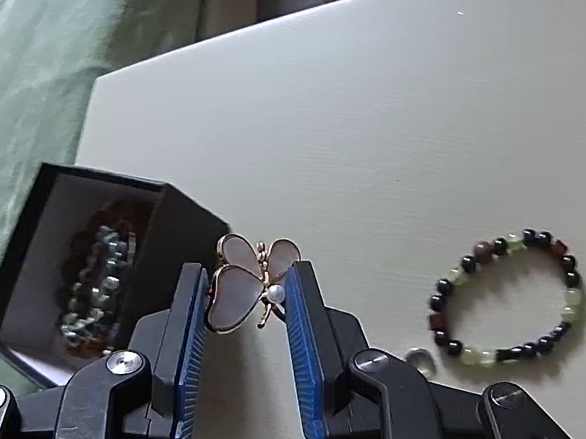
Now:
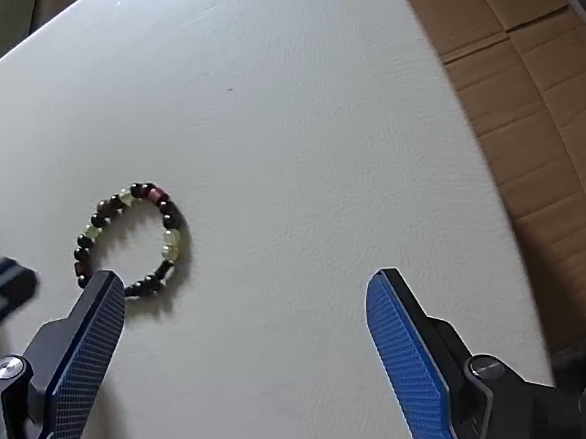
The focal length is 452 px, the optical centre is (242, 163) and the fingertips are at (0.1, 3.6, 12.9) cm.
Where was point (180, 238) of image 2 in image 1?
[580, 299]
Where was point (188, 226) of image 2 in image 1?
[585, 287]
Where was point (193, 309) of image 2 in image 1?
[584, 378]
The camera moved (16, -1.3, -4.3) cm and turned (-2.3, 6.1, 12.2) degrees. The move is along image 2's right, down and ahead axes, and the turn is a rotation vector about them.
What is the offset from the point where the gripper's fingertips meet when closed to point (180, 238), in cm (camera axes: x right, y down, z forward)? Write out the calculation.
Same point in image 1: (580, 299)
Lens distortion: too large to triangulate
Depth by eye ≈ 20.3 cm
Right of the camera = (x − centre x) × depth ÷ focal length = (180 − 242) × 20.3 ÷ 452 = -2.8 cm
Down from the camera = (y − centre y) × depth ÷ focal length = (238 − 163) × 20.3 ÷ 452 = 3.4 cm
From the fingertips = (right, down, depth) − fingertips = (-2.8, 3.4, 20.3) − (0.1, 3.6, 12.9) = (-2.9, -0.2, 7.4) cm
Would closing now pinch that exact spot? no
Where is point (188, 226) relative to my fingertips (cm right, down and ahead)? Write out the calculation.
Same point in image 1: (585, 287)
Lens distortion: too large to triangulate
Depth by eye ≈ 20.3 cm
Right of the camera = (x − centre x) × depth ÷ focal length = (188 − 242) × 20.3 ÷ 452 = -2.4 cm
Down from the camera = (y − centre y) × depth ÷ focal length = (226 − 163) × 20.3 ÷ 452 = 2.8 cm
From the fingertips = (right, down, depth) − fingertips = (-2.4, 2.8, 20.3) − (0.1, 3.6, 12.9) = (-2.5, -0.8, 7.4) cm
Would closing now pinch that exact spot? no
